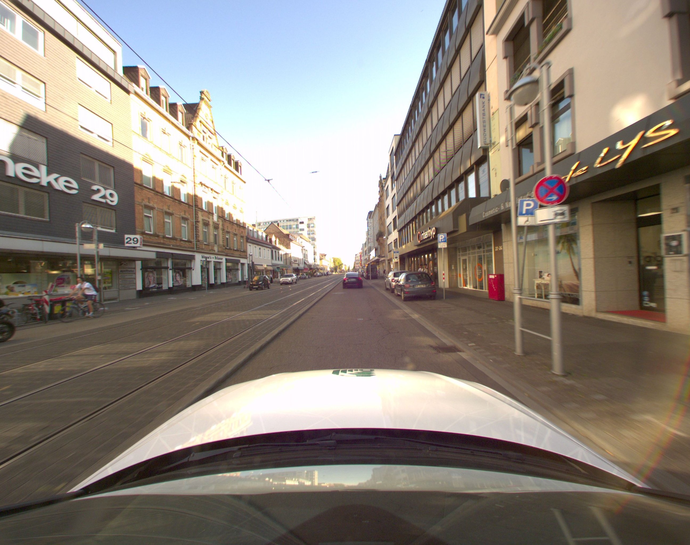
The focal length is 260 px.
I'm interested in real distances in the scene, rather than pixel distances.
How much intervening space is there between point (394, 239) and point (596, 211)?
32.1 m

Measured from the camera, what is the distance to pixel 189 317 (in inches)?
376

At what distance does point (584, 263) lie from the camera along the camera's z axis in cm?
700

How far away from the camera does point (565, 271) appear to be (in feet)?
27.4

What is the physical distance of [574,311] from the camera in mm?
7350

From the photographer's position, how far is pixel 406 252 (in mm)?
23340

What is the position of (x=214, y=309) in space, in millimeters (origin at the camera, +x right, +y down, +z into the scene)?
(-6111, 1713, 11705)

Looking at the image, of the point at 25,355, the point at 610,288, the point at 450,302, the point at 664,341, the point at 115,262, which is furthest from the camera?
the point at 115,262

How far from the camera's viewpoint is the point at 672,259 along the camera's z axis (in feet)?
16.6

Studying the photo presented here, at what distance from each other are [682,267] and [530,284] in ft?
16.8

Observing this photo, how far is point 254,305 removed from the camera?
40.5 ft

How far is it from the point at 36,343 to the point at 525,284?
15.0 metres

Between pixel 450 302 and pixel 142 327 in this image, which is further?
pixel 450 302

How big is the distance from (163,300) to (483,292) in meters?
21.6

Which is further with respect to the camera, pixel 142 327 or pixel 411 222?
pixel 411 222

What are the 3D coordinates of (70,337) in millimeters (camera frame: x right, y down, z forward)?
(-7383, 1733, 6832)

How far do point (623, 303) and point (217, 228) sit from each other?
116ft

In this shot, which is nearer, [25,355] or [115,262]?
[25,355]

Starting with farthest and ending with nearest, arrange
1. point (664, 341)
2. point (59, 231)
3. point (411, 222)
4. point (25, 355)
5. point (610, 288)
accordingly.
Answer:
1. point (411, 222)
2. point (59, 231)
3. point (610, 288)
4. point (25, 355)
5. point (664, 341)

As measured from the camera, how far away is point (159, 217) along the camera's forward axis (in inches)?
893

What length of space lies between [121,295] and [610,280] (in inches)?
1031

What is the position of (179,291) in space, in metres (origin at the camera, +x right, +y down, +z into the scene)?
(-16.40, 1.96, 24.90)

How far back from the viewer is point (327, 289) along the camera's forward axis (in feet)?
69.5
